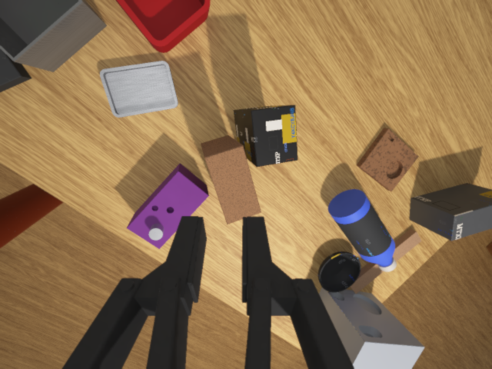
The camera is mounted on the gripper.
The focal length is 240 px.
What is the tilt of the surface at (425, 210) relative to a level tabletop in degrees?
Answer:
About 90°.
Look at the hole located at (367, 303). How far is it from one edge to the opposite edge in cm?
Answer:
About 5 centimeters.
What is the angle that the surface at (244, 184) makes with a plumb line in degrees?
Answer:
About 90°.
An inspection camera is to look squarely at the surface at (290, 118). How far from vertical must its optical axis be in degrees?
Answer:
About 0°.
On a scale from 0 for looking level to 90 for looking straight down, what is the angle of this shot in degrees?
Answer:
About 69°.
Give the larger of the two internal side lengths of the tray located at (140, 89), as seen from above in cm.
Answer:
About 7 centimeters.
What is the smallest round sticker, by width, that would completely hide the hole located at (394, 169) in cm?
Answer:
About 3 centimeters.
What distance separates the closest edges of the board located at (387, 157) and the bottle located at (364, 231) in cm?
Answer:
About 3 centimeters.
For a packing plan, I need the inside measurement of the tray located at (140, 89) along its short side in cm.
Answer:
About 5 centimeters.
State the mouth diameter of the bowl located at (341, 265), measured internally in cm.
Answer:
About 8 centimeters.
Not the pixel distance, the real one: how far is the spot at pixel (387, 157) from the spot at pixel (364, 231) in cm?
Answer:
About 13 centimeters.
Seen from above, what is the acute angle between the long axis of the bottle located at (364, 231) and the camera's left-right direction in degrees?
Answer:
About 52°.
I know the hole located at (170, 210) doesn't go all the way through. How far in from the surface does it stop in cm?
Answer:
About 1 centimeter.
